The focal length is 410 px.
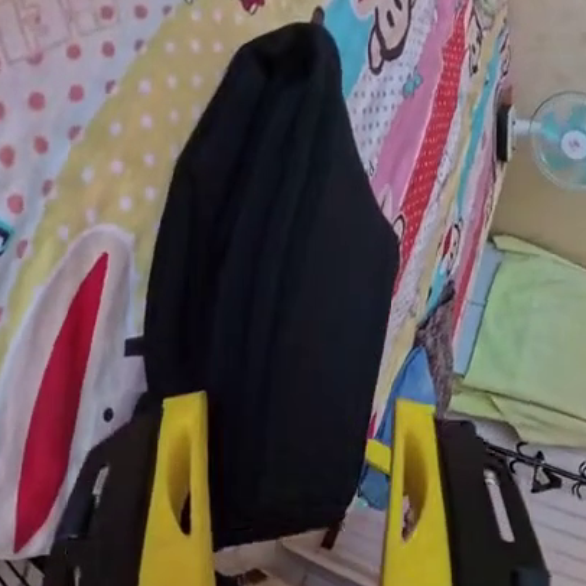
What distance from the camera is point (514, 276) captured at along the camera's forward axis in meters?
1.888

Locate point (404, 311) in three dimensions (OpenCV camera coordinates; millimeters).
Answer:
(197, 27, 704)

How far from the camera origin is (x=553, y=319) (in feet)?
5.757

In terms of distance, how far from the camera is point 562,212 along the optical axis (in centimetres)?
165.6

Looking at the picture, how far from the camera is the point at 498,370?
1777 millimetres

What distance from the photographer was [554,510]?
162.2 centimetres

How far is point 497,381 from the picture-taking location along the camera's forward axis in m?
1.765

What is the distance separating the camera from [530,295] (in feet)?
5.996

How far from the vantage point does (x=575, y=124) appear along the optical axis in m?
1.084

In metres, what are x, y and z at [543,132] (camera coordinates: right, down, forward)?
(0.794, -0.575, 1.162)

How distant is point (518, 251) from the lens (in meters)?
1.917
